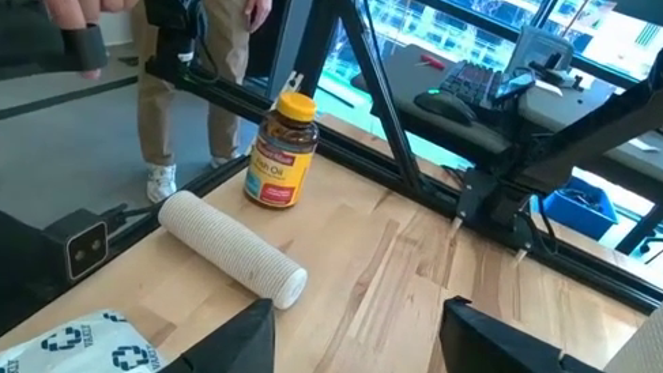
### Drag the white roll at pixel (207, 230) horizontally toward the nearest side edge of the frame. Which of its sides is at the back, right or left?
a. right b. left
a

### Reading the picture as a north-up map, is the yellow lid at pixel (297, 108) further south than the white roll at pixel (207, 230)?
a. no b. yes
a

